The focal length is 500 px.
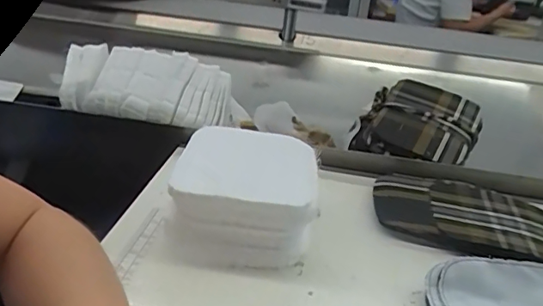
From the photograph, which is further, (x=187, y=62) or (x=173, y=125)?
(x=187, y=62)

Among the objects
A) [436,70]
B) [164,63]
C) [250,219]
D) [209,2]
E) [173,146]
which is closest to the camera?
[250,219]

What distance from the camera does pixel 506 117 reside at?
1059 millimetres

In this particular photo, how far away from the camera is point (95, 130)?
651 millimetres

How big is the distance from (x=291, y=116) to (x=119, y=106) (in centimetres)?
29.4

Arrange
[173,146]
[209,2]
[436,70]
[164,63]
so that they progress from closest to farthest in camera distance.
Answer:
[173,146], [164,63], [436,70], [209,2]

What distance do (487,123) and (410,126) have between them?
0.499m

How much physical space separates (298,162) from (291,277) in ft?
0.379

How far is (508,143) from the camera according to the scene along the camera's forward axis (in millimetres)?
1105

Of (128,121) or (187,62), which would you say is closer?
(128,121)

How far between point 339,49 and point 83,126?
63.0cm

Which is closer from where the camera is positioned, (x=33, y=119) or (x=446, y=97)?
(x=33, y=119)

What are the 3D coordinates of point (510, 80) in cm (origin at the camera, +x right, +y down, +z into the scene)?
(50.7, -15.4, 105.2)

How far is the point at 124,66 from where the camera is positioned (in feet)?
2.254

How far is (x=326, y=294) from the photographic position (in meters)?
0.400

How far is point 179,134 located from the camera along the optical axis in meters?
0.636

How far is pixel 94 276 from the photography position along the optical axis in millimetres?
291

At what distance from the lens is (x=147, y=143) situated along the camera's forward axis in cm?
64.0

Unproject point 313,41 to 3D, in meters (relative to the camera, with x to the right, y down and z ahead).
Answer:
(0.095, -0.253, 1.128)

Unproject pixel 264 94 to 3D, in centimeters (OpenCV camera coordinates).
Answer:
(-1.5, -11.7, 100.3)

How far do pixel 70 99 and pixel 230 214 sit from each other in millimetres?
364

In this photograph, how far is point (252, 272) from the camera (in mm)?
420

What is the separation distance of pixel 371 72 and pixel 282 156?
57.6 centimetres
